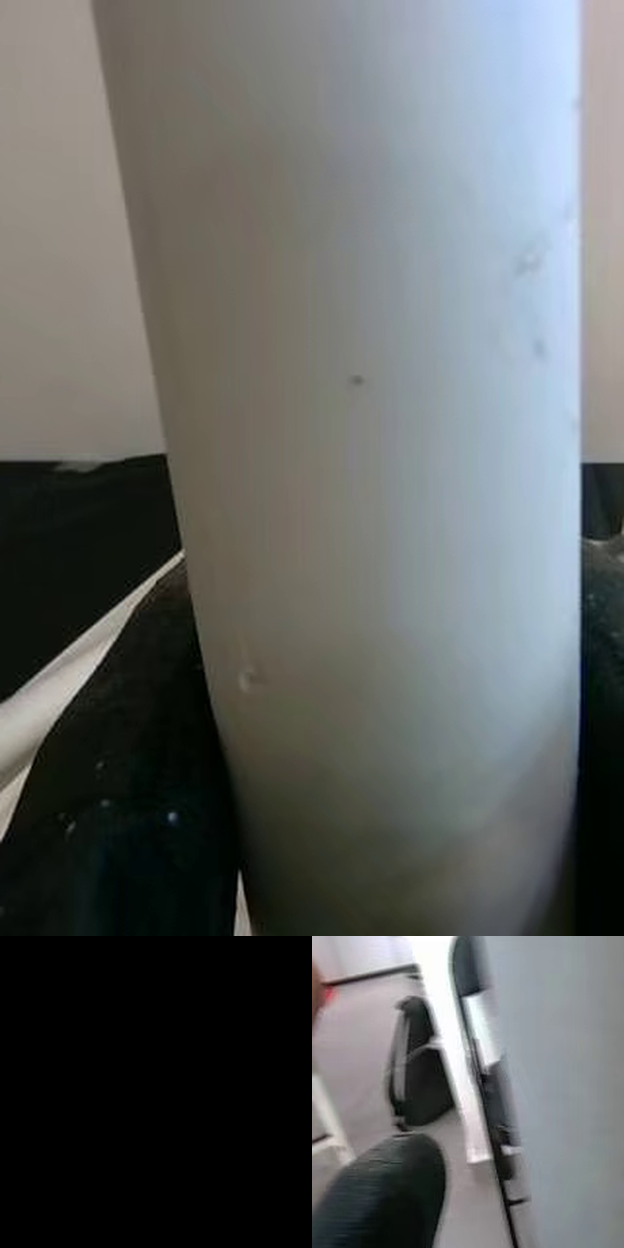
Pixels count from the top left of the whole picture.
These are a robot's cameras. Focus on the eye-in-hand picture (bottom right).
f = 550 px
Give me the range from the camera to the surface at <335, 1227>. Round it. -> about 7 cm
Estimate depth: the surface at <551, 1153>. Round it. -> about 6 cm
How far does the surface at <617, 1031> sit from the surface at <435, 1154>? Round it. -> about 5 cm
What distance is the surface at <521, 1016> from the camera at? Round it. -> about 6 cm
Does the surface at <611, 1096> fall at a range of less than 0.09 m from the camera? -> yes
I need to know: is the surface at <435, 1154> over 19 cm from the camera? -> no
